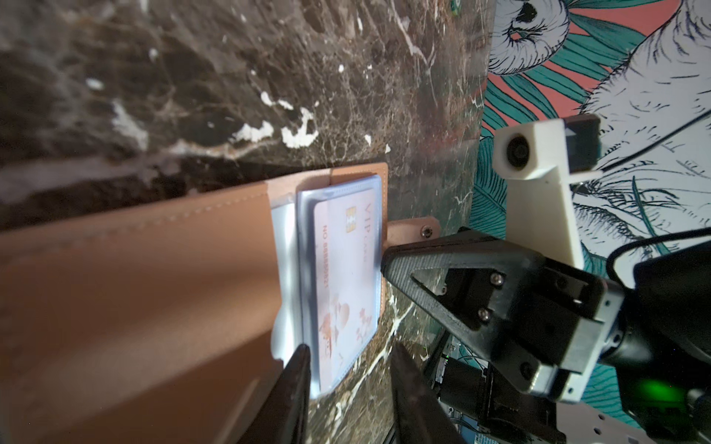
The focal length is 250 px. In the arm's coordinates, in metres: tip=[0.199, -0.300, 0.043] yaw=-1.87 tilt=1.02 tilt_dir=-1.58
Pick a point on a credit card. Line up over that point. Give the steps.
Credit card: at (346, 269)
Where the gripper would land: (298, 335)
Error right in the image ≈ 0.031 m
Error up in the image ≈ 0.017 m
Image right, in the arm's axes = (cos(yaw), sin(yaw)) = (cos(-1.87), sin(-1.87)) = (-0.295, -0.956)
Image up, in the arm's axes = (-sin(yaw), cos(yaw)) = (0.956, -0.295)
Move = error right * image right + error up * image up = 0.031 * (-0.295, -0.956) + 0.017 * (0.956, -0.295) = (0.007, -0.035) m
Target = tip + move = (0.199, -0.300) + (0.007, -0.035) = (0.206, -0.335) m
Length of the move = sqrt(0.007^2 + (-0.035)^2) = 0.036 m
Already lined up (within 0.02 m)? 0.036 >= 0.02, so no
